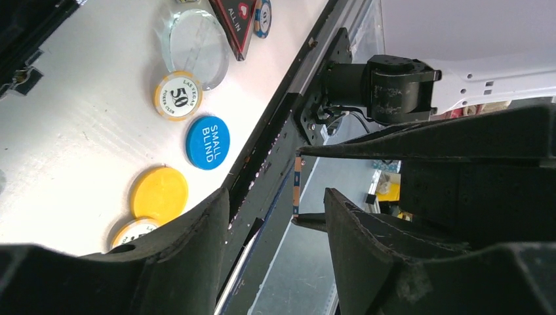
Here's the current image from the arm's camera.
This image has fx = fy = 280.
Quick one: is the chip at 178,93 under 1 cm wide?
no
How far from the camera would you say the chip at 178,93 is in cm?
21.6
